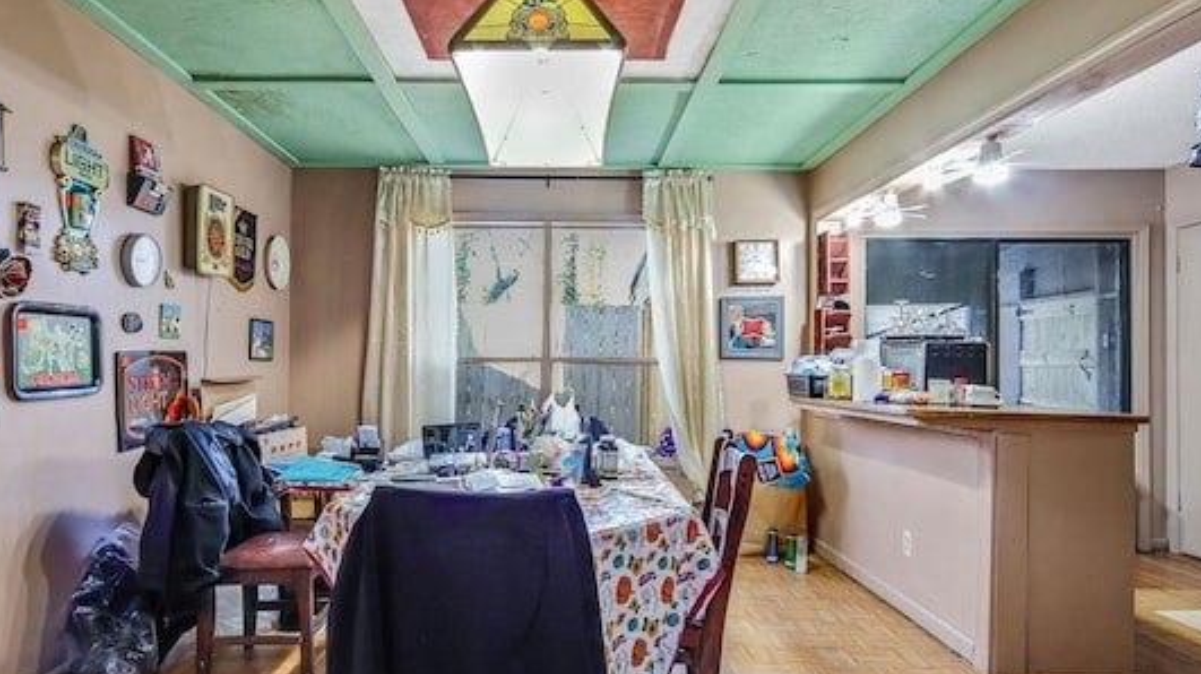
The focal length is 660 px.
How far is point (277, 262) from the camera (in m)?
4.098
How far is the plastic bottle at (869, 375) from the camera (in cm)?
358.4
